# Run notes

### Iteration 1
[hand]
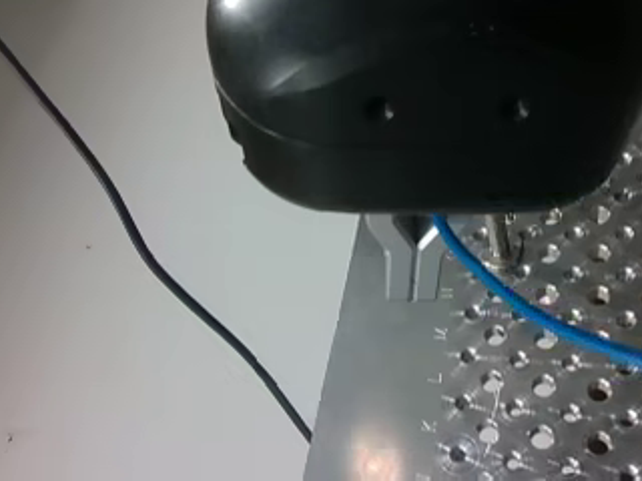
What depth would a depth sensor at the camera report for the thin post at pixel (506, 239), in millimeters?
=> 257 mm
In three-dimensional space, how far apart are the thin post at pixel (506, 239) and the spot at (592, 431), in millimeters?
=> 84 mm

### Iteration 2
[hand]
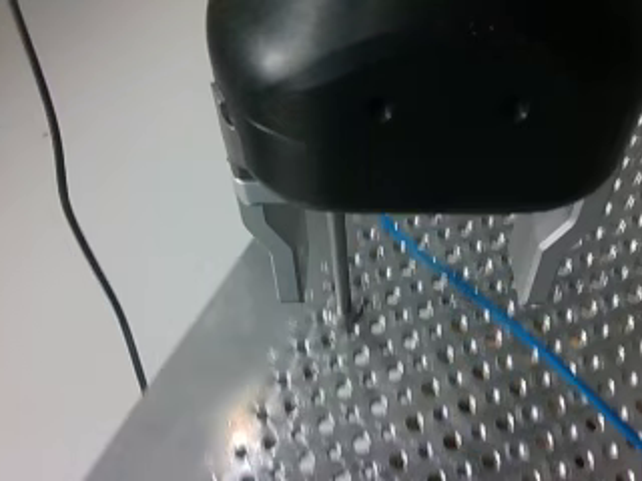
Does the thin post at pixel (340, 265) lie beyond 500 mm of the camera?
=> No
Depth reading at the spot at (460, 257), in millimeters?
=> 350 mm
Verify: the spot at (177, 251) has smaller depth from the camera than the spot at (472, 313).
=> No

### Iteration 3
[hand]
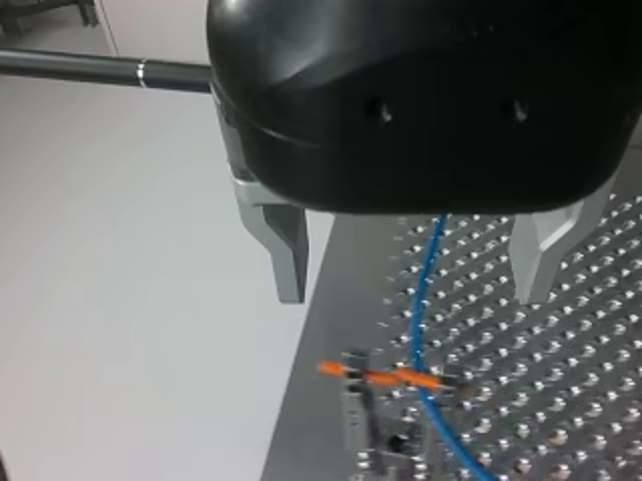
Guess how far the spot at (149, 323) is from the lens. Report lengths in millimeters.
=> 1148 mm

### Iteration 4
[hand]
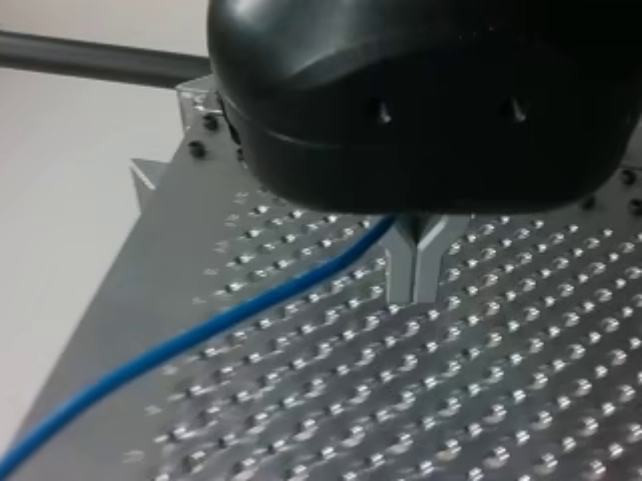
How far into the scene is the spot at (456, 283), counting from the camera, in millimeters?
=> 315 mm
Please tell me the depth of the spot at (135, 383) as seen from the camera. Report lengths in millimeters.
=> 267 mm
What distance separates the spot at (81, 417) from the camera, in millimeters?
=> 256 mm

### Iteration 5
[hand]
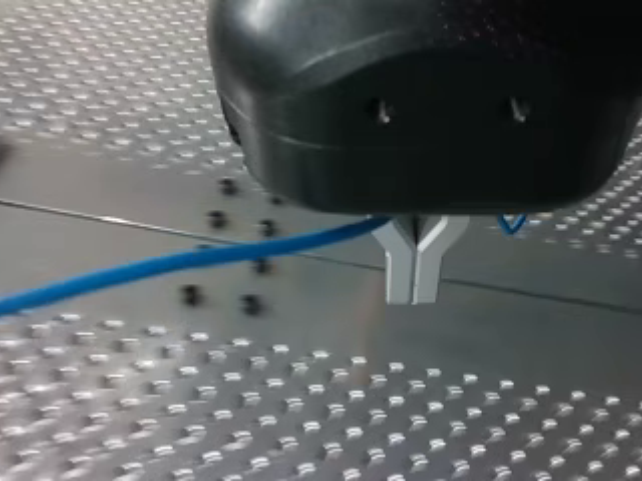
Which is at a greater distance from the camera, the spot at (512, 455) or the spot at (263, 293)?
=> The spot at (263, 293)
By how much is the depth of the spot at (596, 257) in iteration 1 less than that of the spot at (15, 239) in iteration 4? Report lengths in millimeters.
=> 948 mm

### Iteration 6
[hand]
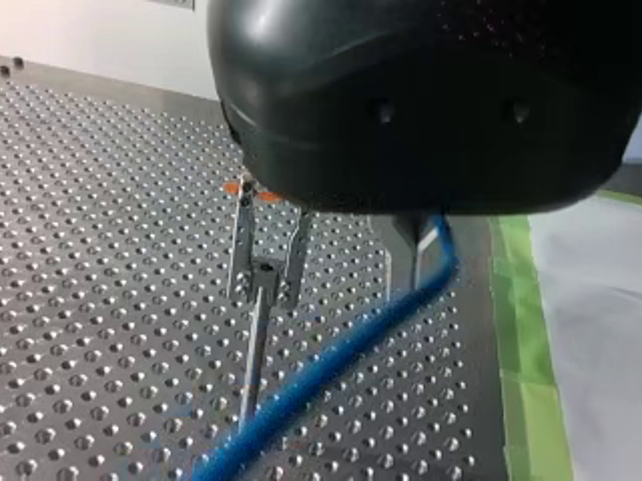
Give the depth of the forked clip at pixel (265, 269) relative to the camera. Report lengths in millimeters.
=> 276 mm
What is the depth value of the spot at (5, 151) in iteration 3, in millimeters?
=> 1619 mm
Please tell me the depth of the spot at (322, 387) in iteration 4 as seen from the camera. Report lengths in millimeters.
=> 267 mm
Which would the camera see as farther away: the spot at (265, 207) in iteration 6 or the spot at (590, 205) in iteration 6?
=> The spot at (590, 205) in iteration 6
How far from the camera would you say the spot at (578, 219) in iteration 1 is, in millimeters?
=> 263 mm
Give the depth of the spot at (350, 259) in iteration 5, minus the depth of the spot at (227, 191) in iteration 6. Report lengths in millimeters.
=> -204 mm
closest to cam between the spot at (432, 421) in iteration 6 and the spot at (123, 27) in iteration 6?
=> The spot at (432, 421) in iteration 6
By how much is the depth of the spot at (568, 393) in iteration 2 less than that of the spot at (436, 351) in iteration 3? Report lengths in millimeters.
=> 60 mm
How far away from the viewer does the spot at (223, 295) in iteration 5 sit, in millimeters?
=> 323 mm
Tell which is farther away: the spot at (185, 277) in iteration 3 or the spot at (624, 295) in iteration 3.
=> The spot at (185, 277) in iteration 3
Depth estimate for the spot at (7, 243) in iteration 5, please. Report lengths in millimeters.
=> 325 mm
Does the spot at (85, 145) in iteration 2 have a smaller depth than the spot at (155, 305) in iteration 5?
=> No
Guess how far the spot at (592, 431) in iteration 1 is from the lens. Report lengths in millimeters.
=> 217 mm
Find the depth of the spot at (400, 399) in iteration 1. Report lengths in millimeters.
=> 250 mm
